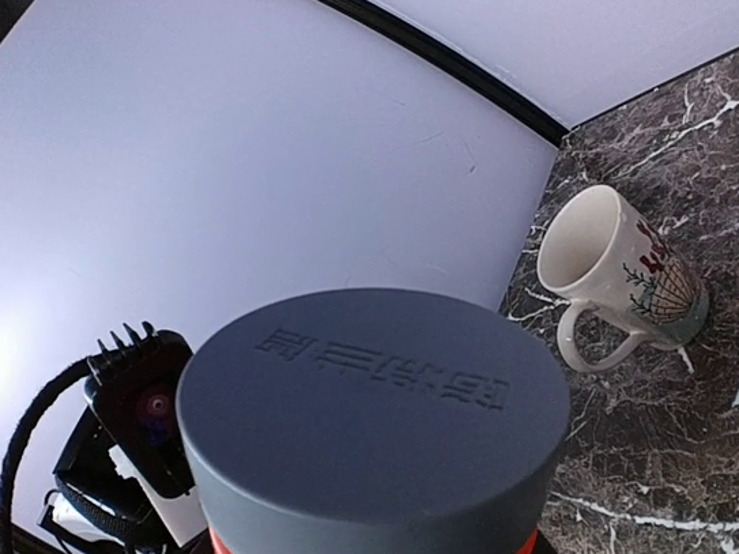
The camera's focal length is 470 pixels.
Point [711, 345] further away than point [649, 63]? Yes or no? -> no
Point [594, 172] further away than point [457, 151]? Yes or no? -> no
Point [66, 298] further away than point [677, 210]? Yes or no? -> yes
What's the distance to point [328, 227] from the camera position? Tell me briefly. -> Looks like 67.1 cm.
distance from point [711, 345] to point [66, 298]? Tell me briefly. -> roughly 75.2 cm
